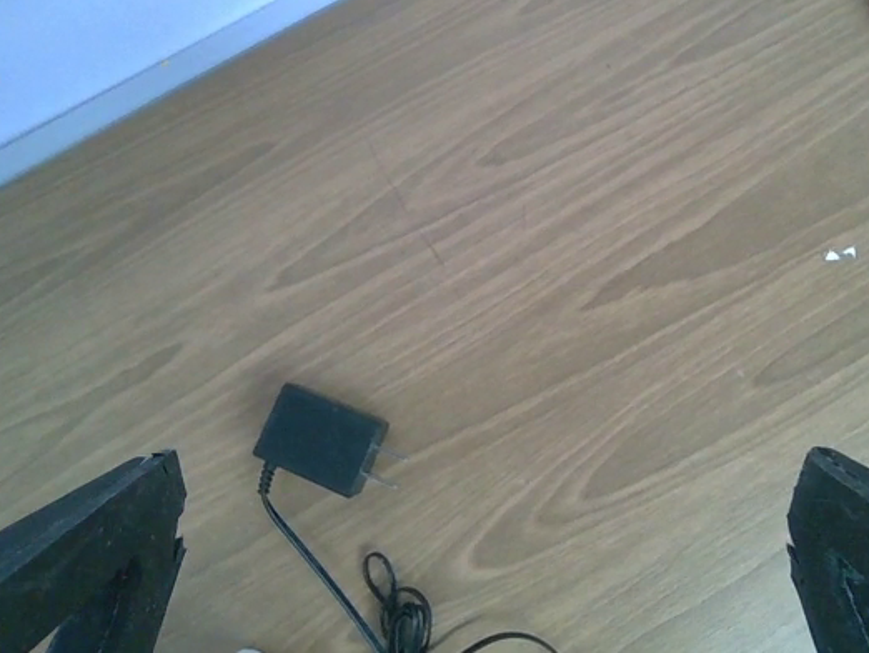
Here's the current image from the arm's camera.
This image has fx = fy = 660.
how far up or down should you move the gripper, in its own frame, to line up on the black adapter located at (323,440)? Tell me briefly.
You'd move 4.8 inches down.

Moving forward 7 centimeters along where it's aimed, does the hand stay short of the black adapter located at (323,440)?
Yes

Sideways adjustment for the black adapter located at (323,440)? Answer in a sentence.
Laterally, the black adapter located at (323,440) lies away from the gripper tips by 2.7 inches to the left.

